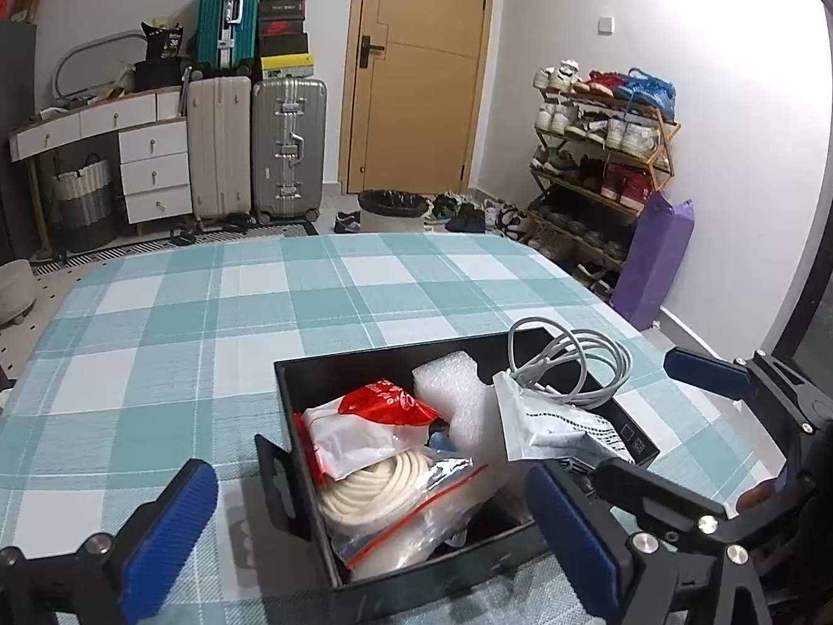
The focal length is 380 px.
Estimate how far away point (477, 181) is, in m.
2.439
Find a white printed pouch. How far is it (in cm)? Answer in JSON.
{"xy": [555, 431], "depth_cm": 13.8}
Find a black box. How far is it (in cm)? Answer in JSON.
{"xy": [313, 375], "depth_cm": 19.7}
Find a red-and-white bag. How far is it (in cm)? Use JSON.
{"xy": [369, 415], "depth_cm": 16.8}
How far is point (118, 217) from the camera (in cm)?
156.3
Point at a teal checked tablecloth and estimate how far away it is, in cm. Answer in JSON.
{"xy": [226, 338], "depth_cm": 31.8}
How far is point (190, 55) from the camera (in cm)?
121.1
